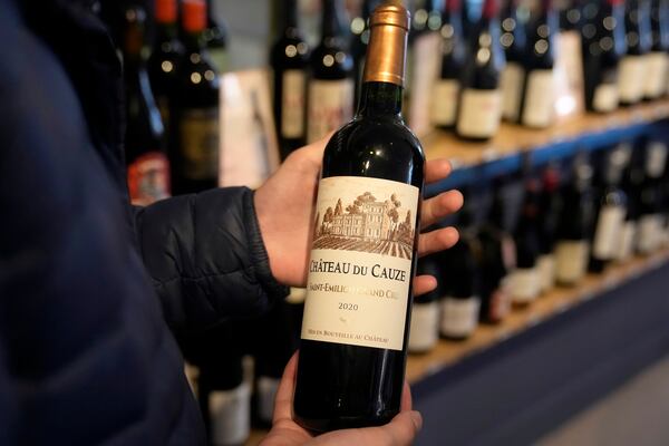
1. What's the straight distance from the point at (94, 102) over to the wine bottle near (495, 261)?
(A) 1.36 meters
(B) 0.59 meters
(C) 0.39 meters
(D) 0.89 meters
(A) 1.36 meters
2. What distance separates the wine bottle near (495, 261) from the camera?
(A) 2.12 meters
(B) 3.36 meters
(A) 2.12 meters
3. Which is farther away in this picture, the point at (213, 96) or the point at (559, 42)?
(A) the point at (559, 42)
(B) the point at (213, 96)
(A) the point at (559, 42)
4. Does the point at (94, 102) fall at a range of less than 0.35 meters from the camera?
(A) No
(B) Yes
(A) No
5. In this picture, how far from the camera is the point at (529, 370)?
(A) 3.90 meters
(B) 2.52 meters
(B) 2.52 meters
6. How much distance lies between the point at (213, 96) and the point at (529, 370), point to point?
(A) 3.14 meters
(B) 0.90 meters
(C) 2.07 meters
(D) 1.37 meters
(D) 1.37 meters
